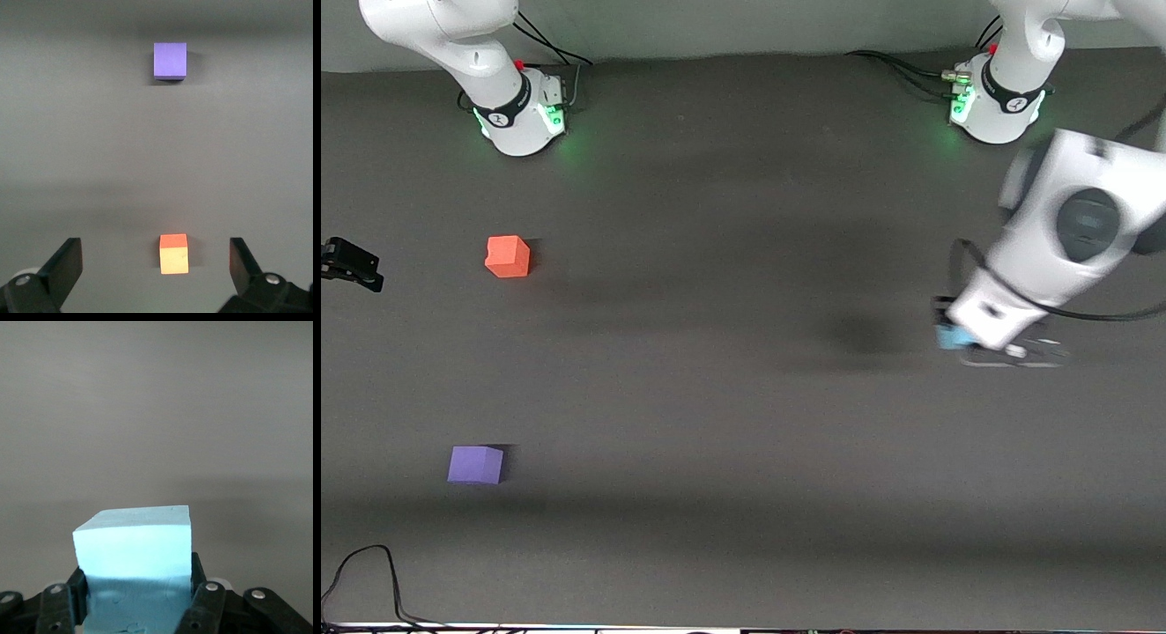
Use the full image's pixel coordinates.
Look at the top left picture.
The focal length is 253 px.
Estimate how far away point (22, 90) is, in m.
0.544
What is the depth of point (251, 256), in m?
0.124
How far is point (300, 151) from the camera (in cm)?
56.3
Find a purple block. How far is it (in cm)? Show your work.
Location: (170, 60)
Edges: (170, 42), (170, 80)
Size in the image = 80 - 42 = 38 px
True size ≈ 7.0 cm
Distance = focal length × true size / size in the image = 253 × 7.0 / 38 = 46.6 cm
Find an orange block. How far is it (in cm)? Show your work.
Location: (173, 253)
Edges: (173, 234), (174, 274)
Size in the image = √((174 - 173)² + (274 - 234)²) = 40 px
True size ≈ 8.5 cm
Distance = focal length × true size / size in the image = 253 × 8.5 / 40 = 53.8 cm
